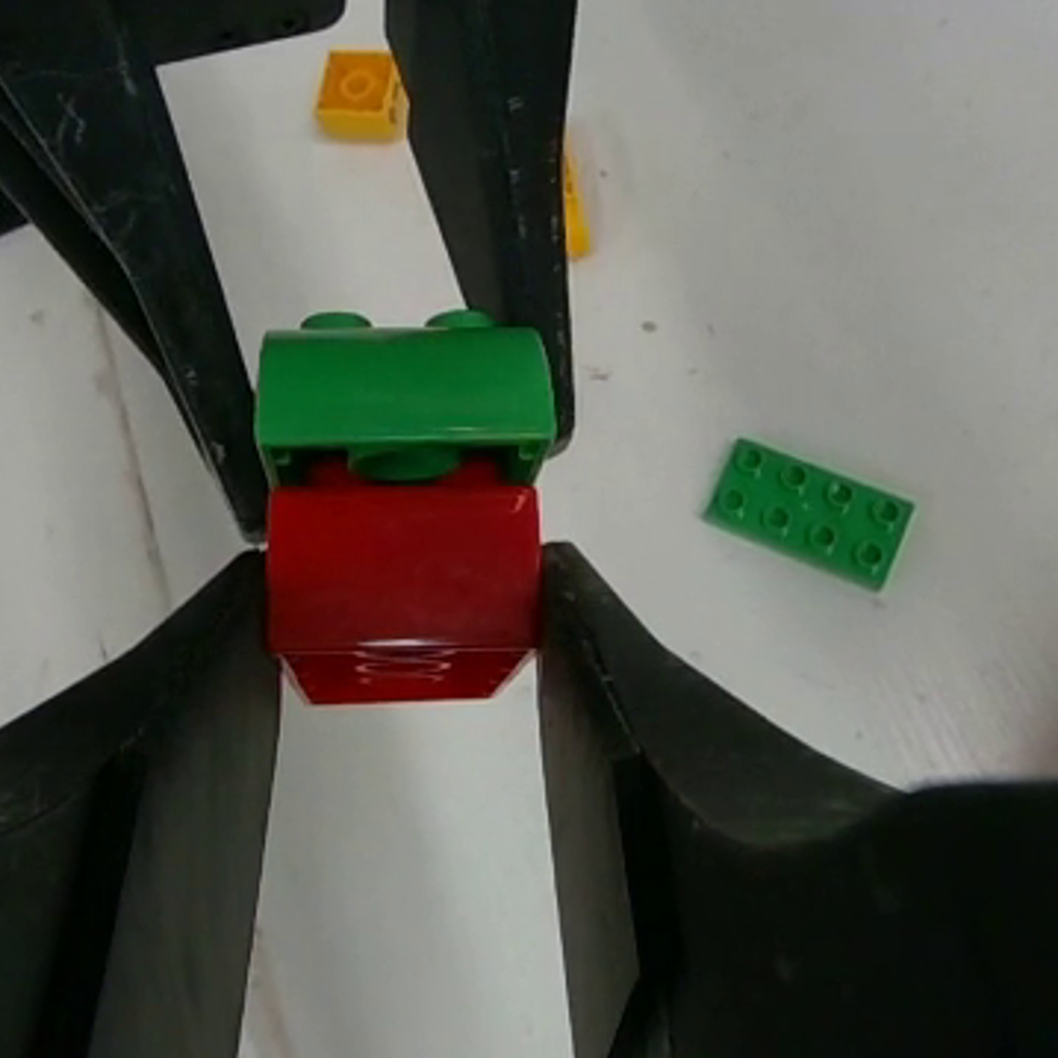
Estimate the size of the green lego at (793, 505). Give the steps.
True size ≈ 6.2 cm
Edges: (722, 477), (897, 547)
Apparent size = √((897 − 722)² + (547 − 477)²) = 188 px
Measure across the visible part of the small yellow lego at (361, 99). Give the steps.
True size ≈ 3.8 cm
Edges: (361, 51), (361, 139)
Apparent size = 139 − 51 = 88 px
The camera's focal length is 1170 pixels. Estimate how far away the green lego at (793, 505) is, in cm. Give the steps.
Distance = focal length × true size / apparent size = 1170 × 6.2 / 188 = 38.6 cm
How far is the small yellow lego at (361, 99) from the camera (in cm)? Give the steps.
Distance = focal length × true size / apparent size = 1170 × 3.8 / 88 = 50.5 cm
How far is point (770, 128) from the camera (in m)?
0.46
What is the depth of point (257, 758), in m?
0.12
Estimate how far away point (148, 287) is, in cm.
13.8
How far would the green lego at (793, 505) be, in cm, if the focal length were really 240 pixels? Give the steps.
Distance = focal length × true size / apparent size = 240 × 6.2 / 188 = 7.9 cm
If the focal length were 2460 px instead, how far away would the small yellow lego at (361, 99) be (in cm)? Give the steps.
Distance = focal length × true size / apparent size = 2460 × 3.8 / 88 = 106.2 cm
